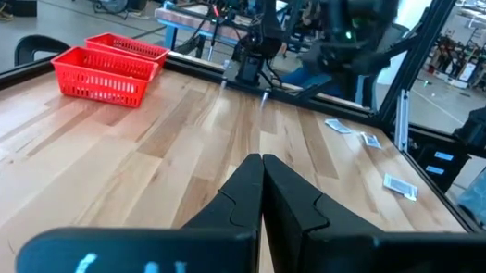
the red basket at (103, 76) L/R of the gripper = left
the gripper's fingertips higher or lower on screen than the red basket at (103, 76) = lower
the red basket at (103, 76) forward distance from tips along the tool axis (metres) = 0.381
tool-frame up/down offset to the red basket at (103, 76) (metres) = down: 0.044
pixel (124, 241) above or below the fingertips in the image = below
